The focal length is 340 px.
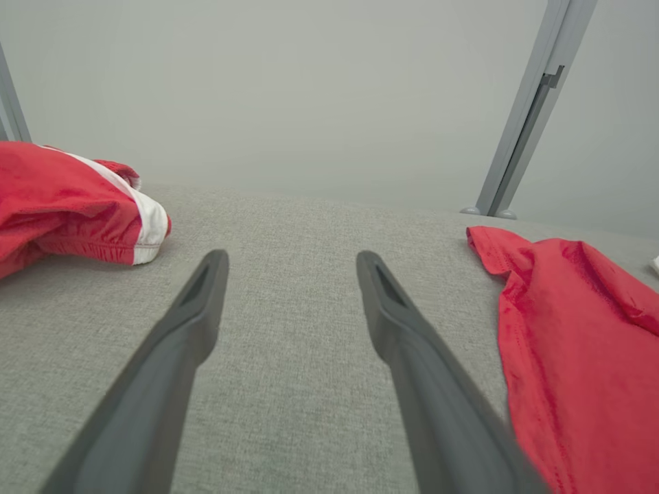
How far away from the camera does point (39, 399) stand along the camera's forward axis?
15.5cm

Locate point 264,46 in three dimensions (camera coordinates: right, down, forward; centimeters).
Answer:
(-10.8, -33.7, 54.2)

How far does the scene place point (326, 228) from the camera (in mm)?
314

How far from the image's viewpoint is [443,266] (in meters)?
0.278

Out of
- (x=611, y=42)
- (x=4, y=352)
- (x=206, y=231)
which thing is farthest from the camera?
(x=611, y=42)

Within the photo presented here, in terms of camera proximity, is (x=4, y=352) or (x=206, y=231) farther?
(x=206, y=231)

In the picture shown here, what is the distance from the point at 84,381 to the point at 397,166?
0.583 m

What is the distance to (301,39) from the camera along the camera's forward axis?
53.3 cm

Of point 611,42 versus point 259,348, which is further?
point 611,42

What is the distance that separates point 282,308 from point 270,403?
6.5cm

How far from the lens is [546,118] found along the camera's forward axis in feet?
1.888

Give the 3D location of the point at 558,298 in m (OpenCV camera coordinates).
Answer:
(0.148, 0.034, 0.228)

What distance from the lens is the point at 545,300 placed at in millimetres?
228

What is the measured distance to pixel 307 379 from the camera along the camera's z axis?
0.180 m

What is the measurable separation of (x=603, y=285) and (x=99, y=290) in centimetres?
37.1

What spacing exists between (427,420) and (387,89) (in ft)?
1.938

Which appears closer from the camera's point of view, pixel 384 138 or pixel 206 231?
pixel 206 231

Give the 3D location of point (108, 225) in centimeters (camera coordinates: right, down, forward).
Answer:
(-14.9, -1.4, 21.2)

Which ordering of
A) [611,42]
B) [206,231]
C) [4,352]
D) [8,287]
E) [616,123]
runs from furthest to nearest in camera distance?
1. [616,123]
2. [611,42]
3. [206,231]
4. [8,287]
5. [4,352]

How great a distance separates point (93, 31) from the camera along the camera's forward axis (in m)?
0.542

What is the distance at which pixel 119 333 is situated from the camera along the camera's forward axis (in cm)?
19.2

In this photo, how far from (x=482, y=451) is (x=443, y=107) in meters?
0.609

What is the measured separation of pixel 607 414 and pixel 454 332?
0.081m
